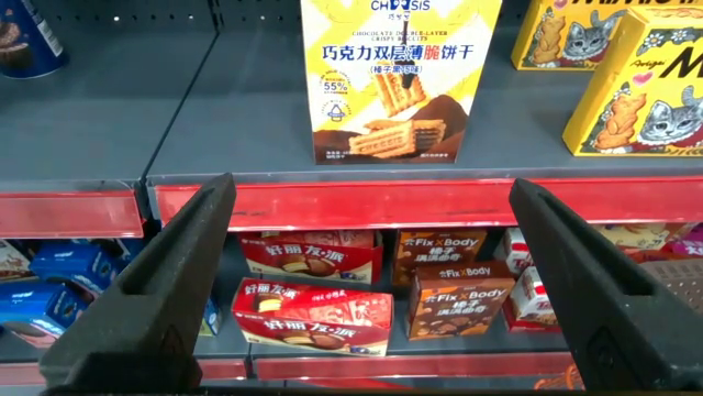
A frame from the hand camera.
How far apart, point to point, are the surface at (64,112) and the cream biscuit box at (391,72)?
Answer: ~32.2 cm.
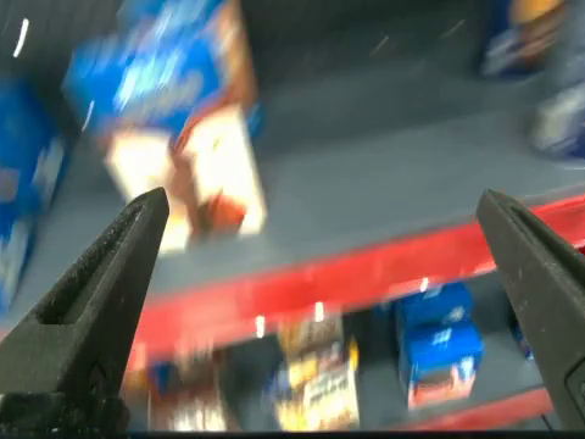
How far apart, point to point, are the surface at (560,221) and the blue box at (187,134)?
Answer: ~24.0 cm.
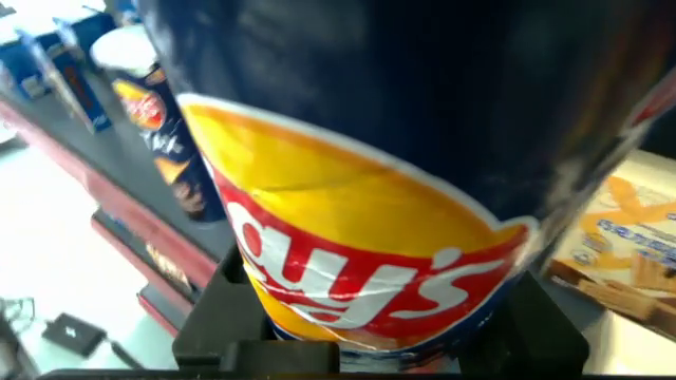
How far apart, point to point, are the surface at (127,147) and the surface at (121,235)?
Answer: ~51.0 cm.
